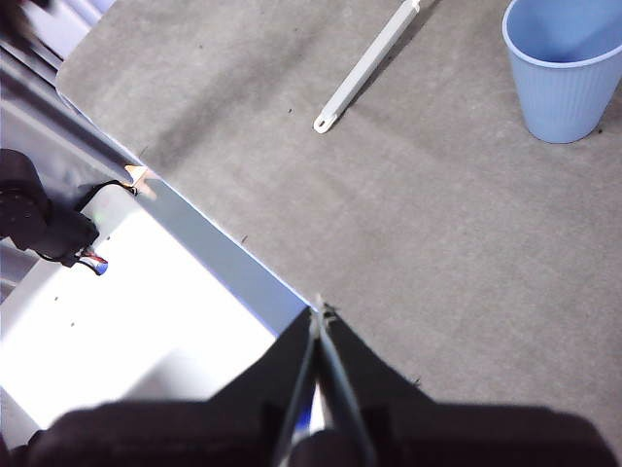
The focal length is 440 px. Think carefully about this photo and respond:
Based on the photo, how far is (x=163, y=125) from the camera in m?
0.56

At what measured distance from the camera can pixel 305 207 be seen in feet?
1.42

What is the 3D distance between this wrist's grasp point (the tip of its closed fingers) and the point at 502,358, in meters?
0.24

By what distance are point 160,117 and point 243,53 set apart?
13.4 cm

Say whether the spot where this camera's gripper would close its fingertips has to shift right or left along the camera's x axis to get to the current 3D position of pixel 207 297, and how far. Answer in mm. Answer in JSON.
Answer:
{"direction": "left", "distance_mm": 113}

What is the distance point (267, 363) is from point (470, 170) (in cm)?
32.9

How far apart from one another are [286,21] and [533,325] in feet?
1.46

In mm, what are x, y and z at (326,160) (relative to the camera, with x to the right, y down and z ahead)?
(7, -73, 444)

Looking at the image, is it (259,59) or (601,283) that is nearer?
(601,283)

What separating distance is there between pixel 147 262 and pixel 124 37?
394 mm

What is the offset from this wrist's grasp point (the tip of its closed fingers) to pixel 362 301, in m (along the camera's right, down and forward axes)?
(0.037, 0.033, 0.241)

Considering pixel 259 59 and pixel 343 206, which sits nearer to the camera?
pixel 343 206

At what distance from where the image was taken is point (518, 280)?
13.07 inches

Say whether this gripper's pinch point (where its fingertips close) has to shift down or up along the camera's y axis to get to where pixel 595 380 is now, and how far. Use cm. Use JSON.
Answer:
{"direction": "down", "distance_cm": 7.3}

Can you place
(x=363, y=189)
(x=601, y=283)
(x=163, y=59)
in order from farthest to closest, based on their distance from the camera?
1. (x=163, y=59)
2. (x=363, y=189)
3. (x=601, y=283)

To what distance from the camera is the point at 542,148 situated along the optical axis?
1.186ft

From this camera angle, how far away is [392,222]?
15.37 inches

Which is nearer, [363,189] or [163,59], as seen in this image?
[363,189]

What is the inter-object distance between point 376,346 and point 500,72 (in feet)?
0.89

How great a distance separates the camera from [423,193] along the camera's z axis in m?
0.39

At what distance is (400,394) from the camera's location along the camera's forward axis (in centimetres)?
8.3

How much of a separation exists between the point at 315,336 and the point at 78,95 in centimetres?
70.2

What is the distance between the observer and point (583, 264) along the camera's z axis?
12.55 inches

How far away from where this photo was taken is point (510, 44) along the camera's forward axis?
28.5cm

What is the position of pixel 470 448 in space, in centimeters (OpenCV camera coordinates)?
(1.9, 2.6, 5.4)

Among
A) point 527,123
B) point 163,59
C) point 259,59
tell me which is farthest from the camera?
point 163,59

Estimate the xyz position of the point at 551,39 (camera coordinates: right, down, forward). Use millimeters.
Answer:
(173, -144, 328)
